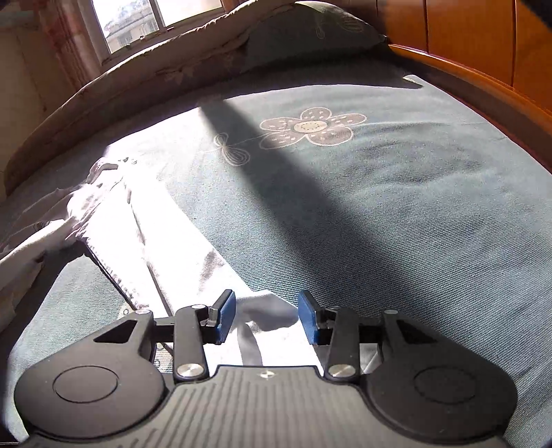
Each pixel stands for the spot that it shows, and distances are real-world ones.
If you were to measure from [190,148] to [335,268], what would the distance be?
30.0 centimetres

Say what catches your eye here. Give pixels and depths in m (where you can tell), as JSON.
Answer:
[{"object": "window", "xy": [151, 17]}, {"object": "folded quilt", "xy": [120, 82], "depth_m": 0.766}, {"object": "stretched white strip", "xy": [151, 237], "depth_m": 0.233}, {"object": "pillow", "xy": [310, 34], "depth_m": 0.607}]

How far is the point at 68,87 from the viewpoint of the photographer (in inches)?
70.58

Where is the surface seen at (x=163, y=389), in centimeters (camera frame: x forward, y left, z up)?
(4.8, 2.4, -3.5)

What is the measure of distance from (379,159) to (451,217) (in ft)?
0.347

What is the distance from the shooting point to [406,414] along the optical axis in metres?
0.040

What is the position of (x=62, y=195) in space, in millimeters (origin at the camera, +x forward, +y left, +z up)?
(405, 417, 85)

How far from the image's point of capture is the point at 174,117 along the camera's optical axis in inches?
21.26

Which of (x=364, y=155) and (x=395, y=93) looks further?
(x=395, y=93)

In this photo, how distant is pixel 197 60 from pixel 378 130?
0.808 meters

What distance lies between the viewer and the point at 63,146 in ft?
2.813

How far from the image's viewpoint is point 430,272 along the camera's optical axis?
0.147 m

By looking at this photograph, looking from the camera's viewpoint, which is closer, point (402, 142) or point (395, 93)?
point (402, 142)

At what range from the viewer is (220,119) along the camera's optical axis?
43.8 centimetres

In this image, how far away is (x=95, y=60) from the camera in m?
1.792

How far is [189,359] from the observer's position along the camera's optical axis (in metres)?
0.063

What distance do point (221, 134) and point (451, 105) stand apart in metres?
0.395

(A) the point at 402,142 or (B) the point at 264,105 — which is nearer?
(A) the point at 402,142
